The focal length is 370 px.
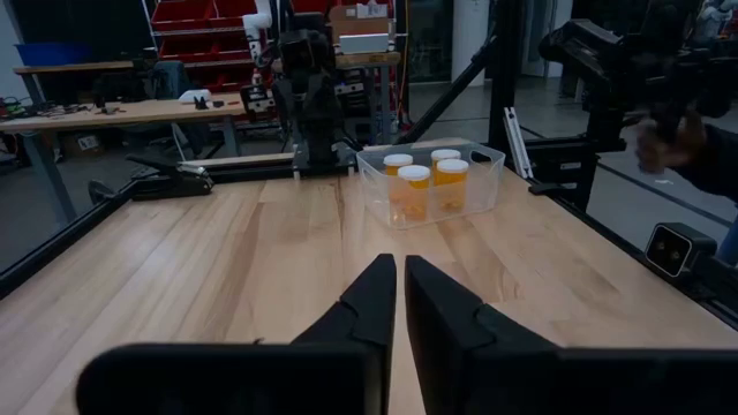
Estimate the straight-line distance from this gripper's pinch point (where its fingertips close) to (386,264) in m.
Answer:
0.013

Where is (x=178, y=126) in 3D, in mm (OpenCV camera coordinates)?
(-1745, -764, 3341)

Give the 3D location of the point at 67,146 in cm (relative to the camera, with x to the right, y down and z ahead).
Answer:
(-313.0, -65.9, 379.5)

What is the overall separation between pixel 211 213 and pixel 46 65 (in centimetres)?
423.3

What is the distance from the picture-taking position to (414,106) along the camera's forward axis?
4109mm

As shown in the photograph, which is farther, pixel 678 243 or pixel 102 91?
pixel 102 91

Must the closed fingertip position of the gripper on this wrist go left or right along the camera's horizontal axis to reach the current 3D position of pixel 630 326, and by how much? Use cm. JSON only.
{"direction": "right", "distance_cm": 22.0}

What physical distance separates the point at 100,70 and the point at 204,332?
4178 millimetres

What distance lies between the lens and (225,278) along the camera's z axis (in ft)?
1.416

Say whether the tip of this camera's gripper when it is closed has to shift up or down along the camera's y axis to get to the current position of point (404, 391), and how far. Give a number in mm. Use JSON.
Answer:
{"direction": "down", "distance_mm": 116}

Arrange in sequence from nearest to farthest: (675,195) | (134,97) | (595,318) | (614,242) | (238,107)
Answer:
(595,318) < (614,242) < (238,107) < (675,195) < (134,97)

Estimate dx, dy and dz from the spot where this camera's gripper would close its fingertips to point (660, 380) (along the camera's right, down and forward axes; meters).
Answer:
(0.018, -0.003, -0.074)

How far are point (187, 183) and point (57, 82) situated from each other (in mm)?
4087

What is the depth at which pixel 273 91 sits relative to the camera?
1.785 feet

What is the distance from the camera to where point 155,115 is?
2160 millimetres

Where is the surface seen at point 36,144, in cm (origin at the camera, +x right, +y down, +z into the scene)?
(-233.1, -46.1, 256.5)

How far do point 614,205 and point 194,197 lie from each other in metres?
2.585

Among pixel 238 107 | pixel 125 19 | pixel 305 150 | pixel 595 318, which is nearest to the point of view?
pixel 595 318

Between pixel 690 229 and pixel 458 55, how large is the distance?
496.7 cm

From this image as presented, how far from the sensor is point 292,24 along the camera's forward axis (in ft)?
1.807

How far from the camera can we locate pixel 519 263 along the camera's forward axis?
42.9cm

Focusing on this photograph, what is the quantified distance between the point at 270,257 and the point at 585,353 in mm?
461

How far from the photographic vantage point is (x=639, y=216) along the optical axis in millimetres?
2292

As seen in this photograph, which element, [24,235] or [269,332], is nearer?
[269,332]

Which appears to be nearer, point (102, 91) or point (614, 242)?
point (614, 242)

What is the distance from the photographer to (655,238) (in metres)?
0.394

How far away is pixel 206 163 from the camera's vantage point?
79.7cm
